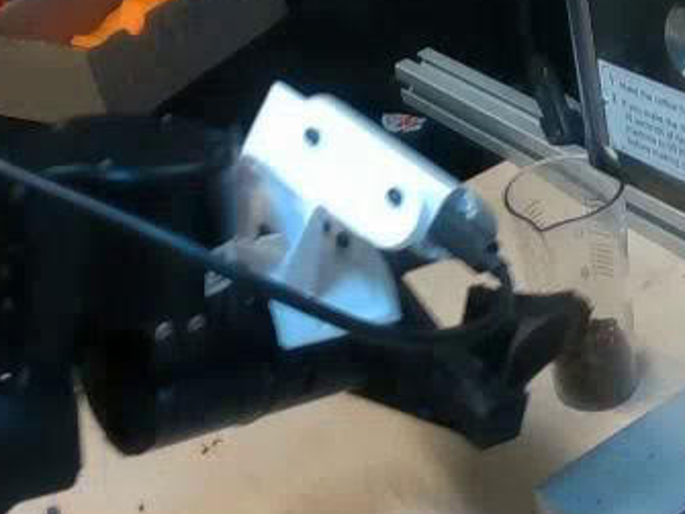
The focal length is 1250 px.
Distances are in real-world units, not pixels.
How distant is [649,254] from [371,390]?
0.26 metres

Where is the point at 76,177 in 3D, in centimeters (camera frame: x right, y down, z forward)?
(-7.8, -2.3, 37.9)

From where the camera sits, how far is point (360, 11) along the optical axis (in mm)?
1308

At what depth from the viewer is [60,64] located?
1.20 metres

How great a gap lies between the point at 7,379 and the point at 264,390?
0.291 feet

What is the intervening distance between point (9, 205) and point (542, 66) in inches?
17.91

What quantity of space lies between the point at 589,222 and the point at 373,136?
5.60 inches

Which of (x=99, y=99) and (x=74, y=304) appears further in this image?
(x=99, y=99)

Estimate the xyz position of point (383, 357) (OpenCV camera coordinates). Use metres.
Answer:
(0.015, 0.036, 0.450)

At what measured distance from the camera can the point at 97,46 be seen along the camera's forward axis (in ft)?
3.87

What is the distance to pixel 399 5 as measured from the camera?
1.29 metres

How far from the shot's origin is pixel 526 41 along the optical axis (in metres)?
1.20

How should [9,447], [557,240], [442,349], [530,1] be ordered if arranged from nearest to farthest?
[9,447] → [442,349] → [557,240] → [530,1]

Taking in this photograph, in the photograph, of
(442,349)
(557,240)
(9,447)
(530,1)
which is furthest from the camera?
(530,1)

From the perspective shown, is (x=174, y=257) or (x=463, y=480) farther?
(x=463, y=480)

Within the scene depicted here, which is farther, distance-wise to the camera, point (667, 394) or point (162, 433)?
point (667, 394)

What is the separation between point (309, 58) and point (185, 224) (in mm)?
856

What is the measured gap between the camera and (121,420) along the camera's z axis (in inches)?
16.31

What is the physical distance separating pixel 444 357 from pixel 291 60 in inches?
33.36

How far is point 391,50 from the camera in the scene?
4.002 feet

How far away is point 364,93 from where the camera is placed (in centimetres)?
115.7

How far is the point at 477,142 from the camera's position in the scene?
32.02 inches

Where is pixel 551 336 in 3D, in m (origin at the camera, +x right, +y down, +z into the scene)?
(0.080, 0.031, 0.473)
